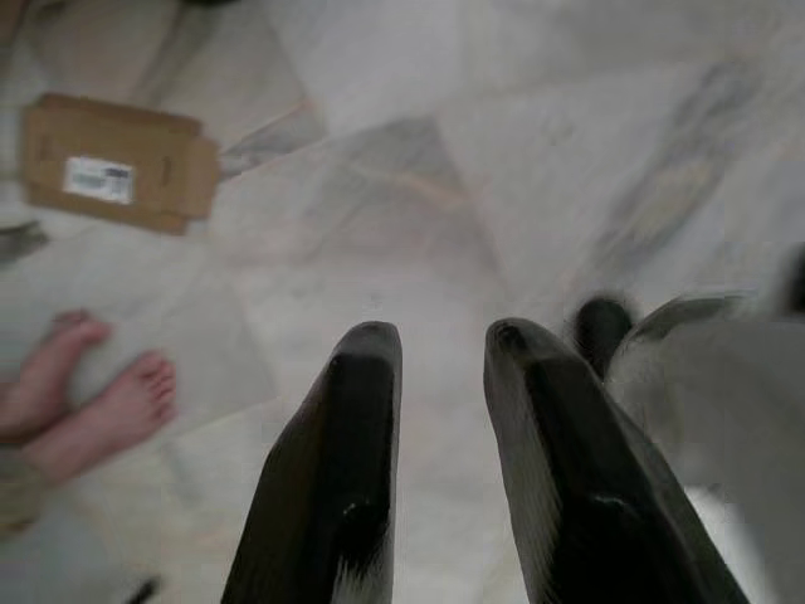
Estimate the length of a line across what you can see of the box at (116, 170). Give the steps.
True span ≈ 16.3 cm
Edges: (108, 217), (129, 107)
Span in the image = √((129 - 108)² + (217 - 107)²) = 112 px
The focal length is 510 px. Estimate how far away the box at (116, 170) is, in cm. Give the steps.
Depth = focal length · true span / span in the image = 510 · 16.3 / 112 = 74.2 cm
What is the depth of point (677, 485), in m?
0.063
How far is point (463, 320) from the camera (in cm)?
61.6
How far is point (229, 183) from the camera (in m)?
0.667
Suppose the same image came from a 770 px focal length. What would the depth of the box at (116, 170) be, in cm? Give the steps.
Depth = focal length · true span / span in the image = 770 · 16.3 / 112 = 112.1 cm
